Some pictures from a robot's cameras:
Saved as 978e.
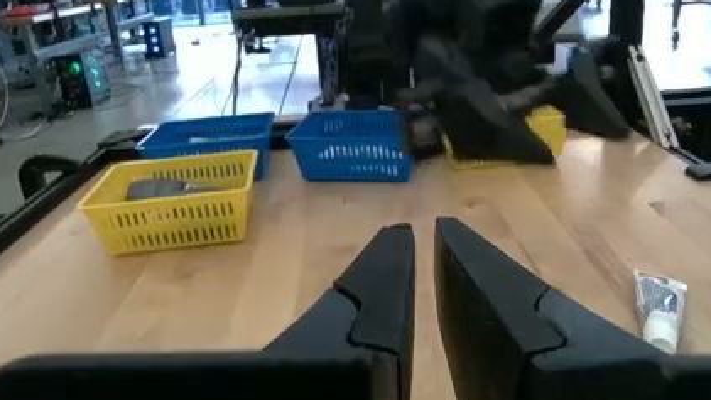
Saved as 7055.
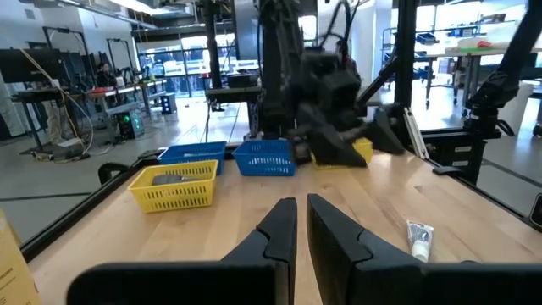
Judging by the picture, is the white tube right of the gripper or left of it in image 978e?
Right
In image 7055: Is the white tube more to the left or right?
Right
